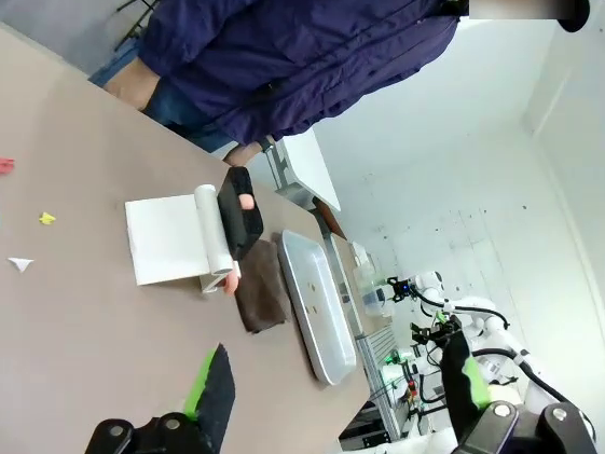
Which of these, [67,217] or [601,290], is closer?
[67,217]

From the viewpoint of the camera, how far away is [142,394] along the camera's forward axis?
349mm

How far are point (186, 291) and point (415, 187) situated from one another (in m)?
3.68

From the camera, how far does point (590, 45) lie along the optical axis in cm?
184.8

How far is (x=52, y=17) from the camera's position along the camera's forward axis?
5.008ft

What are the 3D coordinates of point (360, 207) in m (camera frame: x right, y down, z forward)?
(0.614, -0.205, 4.102)

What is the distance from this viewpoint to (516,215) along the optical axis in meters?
3.42

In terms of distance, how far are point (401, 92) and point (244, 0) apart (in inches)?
103.35

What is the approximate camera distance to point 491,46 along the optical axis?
7.952 ft

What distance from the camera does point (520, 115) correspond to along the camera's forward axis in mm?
3346

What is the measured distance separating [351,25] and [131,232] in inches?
17.13

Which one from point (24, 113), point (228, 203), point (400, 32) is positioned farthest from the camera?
point (400, 32)

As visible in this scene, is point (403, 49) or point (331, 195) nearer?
point (403, 49)

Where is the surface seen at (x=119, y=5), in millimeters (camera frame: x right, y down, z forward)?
(-1255, -1503, 2172)

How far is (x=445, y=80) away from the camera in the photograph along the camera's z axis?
2.77 m

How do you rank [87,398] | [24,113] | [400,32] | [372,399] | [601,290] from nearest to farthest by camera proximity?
[87,398] < [24,113] < [400,32] < [372,399] < [601,290]

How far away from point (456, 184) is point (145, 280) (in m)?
3.76

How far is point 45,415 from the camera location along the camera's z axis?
0.24 metres

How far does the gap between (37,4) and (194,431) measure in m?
2.16

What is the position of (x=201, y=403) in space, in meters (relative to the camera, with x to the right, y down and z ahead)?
(-0.029, 0.050, 0.101)

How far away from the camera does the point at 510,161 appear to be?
11.508 ft

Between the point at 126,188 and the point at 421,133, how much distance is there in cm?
338.6

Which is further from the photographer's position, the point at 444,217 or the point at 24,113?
the point at 444,217
